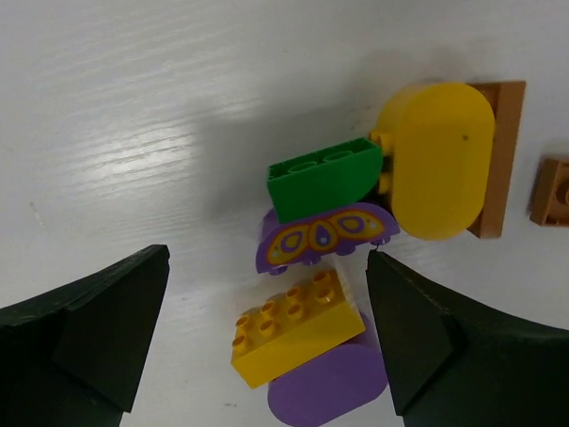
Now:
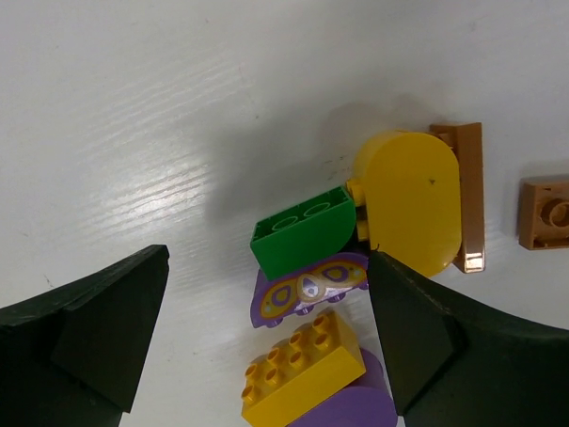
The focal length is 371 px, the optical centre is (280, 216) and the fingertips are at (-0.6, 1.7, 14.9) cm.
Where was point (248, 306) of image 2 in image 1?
[254, 250]
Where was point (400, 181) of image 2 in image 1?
[433, 133]
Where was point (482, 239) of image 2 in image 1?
[504, 206]
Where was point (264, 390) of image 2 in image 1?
[256, 341]
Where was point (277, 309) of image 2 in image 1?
[285, 256]
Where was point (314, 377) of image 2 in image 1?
[310, 332]
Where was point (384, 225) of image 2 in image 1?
[409, 179]
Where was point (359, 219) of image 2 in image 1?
[383, 170]
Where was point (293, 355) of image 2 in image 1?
[292, 308]
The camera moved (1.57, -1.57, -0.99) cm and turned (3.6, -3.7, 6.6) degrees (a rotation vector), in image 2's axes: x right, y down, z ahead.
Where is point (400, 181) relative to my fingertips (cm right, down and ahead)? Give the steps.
Same point in image 1: (433, 133)
Lens distortion: small
With the camera's turn undone = (433, 133) rotated by (-3.6, 3.7, -6.6) degrees = (450, 137)
Disparity in x = 450 - 400 = 50 px
Pixels from centre = 450 - 280 = 170 px
Depth = (focal length · move right - pixels from centre · move ahead) / disparity = (371 · 1.57 - 170 · (-0.99)) / 50 = (582.47 - (-168.3)) / 50 = 750.77 / 50 = 15.0 cm
Right of the camera = (x - centre x) · depth / focal length = (400 - 280) · 15.0 / 371 = 4.9 cm
Down from the camera = (y - centre y) · depth / focal length = (181 - 216) · 15.0 / 371 = -1.4 cm
From the fingertips = (right, down, depth) - fingertips = (4.9, -1.4, 15.0) - (-0.6, 1.7, 14.9) = (5.5, -3.1, 0.1) cm
If I closed now, would that point be between the fingertips? no
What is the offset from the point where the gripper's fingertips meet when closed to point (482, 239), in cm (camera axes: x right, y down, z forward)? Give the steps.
Same point in image 1: (504, 206)
Lens distortion: small
With the camera's turn undone = (504, 206) rotated by (-3.6, 3.7, -6.6) degrees = (536, 201)
Disparity in x = 536 - 482 = 54 px
Pixels from centre = 536 - 280 = 256 px
Depth = (focal length · move right - pixels from centre · move ahead) / disparity = (371 · 1.57 - 256 · (-0.99)) / 54 = (582.47 - (-253.44)) / 54 = 835.91 / 54 = 15.5 cm
Right of the camera ≈ 8.6 cm
Down from the camera ≈ 1.0 cm
From the fingertips = (right, down, depth) - fingertips = (8.6, 1.0, 15.5) - (-0.6, 1.7, 14.9) = (9.2, -0.7, 0.6) cm
If I closed now, would that point be between the fingertips? no
